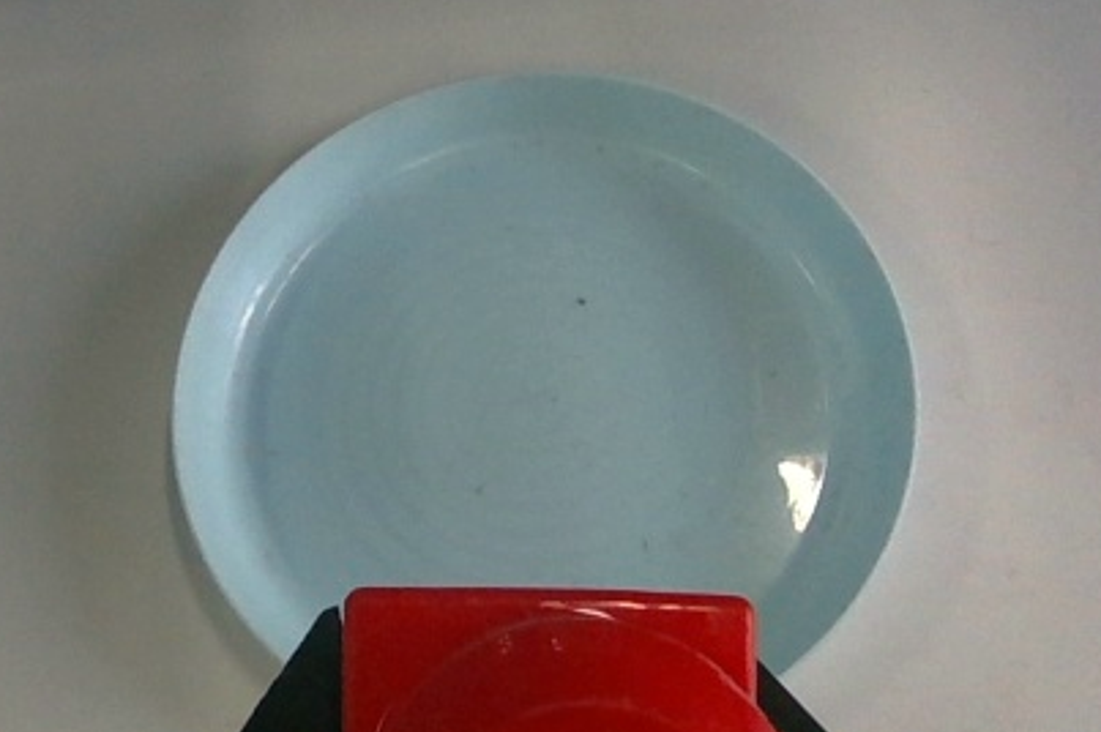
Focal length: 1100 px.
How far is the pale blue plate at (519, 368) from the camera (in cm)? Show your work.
Physical span ≈ 18.5 cm
Opposite edges: (180, 359), (910, 379)
Span in pixels = √((910 − 180)² + (379 − 359)²) = 730 px
Depth = focal length × physical span / span in pixels = 1100 × 18.5 / 730 = 27.9 cm
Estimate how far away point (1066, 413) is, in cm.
27.3
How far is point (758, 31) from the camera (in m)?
0.332
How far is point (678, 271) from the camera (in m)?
0.297
